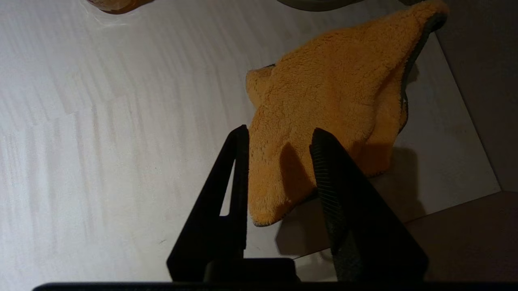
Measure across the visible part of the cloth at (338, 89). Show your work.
True size ≈ 12.7 cm
Edge pixels: (314, 38), (378, 173)
Apparent size = √((378 − 314)² + (173 − 38)²) = 149 px
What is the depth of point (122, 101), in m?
0.264
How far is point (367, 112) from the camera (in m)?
0.182
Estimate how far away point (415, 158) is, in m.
0.240
